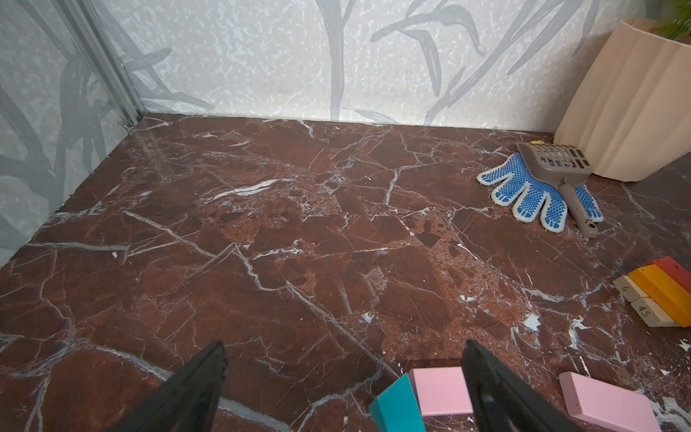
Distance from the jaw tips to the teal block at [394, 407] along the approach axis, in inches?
1.4 in.
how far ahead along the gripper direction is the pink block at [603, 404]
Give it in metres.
0.048 m.
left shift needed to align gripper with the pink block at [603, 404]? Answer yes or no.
No.
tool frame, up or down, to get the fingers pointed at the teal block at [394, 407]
Down.
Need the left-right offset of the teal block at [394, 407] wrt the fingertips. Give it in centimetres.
3.7 cm to the right.
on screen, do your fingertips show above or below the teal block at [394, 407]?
Above.
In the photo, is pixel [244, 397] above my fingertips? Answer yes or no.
No.
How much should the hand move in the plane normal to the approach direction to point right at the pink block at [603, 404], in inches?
8.4 in to the right and 5.2 in down.
